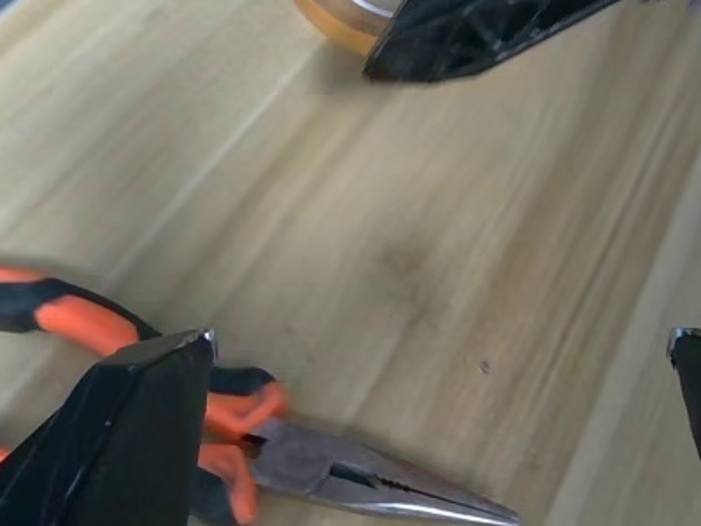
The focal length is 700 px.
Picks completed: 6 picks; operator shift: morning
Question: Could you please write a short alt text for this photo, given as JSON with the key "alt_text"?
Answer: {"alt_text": "A wrist or gripper camera view of a wooden surface with a hand tool lying on it and dark gripper parts at the edges."}

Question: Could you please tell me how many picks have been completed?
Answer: 6 picks

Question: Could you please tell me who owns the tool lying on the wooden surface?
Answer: I'm sorry, but I can't tell who owns it from the photo.

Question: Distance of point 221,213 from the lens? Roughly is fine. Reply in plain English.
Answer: Point 221,213 has a depth from the camera of 218 millimeters.

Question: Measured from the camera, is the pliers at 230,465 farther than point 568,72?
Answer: no

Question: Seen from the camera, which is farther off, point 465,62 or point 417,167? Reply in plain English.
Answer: Of point 465,62 and point 417,167, the more distant from the viewpoint is point 417,167.

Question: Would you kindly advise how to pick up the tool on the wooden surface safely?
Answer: Please grasp it firmly by its padded handles and keep clear of the pointed tip.

